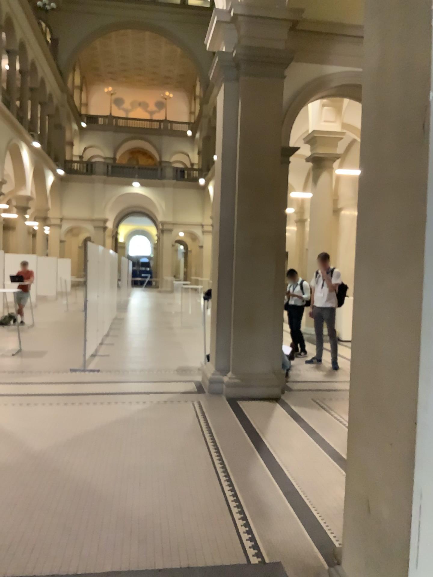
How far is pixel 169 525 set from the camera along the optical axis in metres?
2.90

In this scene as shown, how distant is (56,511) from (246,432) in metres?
2.05

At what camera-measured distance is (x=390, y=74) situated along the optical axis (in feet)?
5.86

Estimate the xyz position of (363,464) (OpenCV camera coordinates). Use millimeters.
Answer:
(587, 725, 1932)

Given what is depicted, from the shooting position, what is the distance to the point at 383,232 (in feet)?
5.95

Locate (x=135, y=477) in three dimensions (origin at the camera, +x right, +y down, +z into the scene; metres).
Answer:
(-0.59, 1.43, 3.55)

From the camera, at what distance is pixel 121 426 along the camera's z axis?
15.4 feet

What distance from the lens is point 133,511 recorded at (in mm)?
3055

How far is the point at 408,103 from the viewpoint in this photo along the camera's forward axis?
5.40 feet

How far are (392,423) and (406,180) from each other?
0.85 meters

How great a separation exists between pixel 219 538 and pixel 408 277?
195 centimetres

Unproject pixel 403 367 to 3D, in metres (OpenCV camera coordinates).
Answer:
(0.64, 0.29, 1.65)

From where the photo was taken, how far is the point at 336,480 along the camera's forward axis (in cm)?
362

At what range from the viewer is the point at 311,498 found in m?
3.31

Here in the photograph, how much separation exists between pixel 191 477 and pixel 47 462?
1.15 metres

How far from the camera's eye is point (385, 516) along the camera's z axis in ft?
5.69
